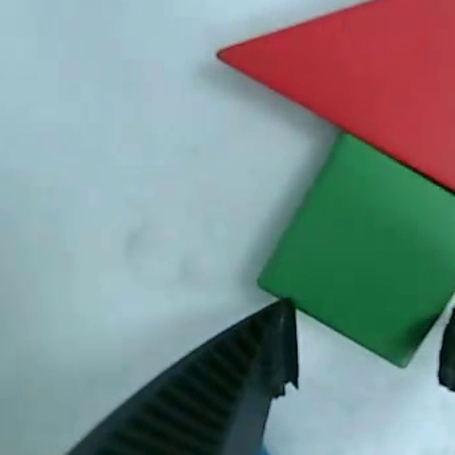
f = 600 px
Does the green square appear somewhere other than right of the photo's centre?
a. no
b. yes
a. no
In a left-right mirrored copy of this photo, which side shows the green square, right or left?
a. right
b. left
b. left
